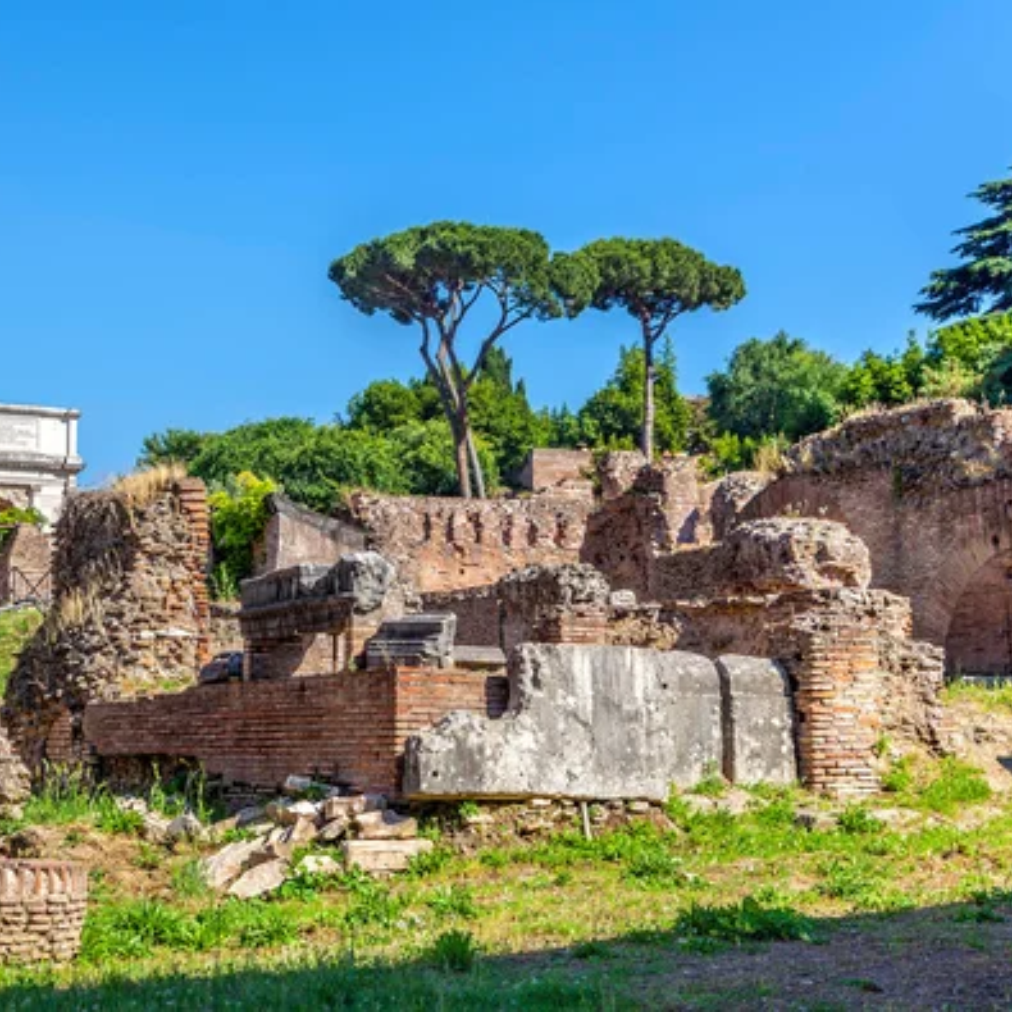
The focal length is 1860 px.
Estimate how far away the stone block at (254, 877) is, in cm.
1035.9
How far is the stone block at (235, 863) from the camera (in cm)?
1067.2
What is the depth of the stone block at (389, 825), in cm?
1095.3
